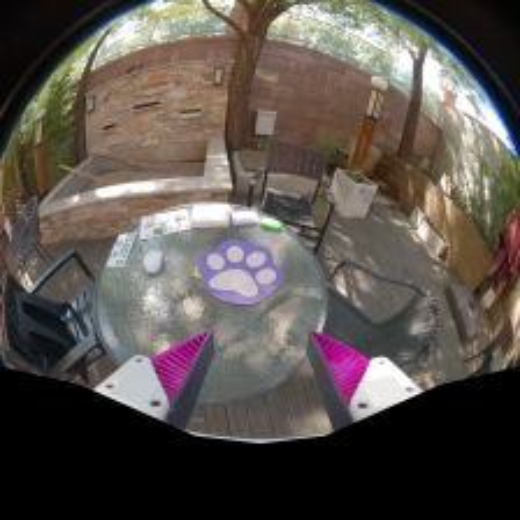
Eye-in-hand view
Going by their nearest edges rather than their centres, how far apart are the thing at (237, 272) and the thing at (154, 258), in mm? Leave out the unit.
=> 117
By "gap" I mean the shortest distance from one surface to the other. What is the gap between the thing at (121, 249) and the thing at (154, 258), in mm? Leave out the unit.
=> 94
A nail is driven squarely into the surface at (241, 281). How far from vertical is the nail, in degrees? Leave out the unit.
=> 0
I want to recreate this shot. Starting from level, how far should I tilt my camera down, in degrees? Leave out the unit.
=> 45
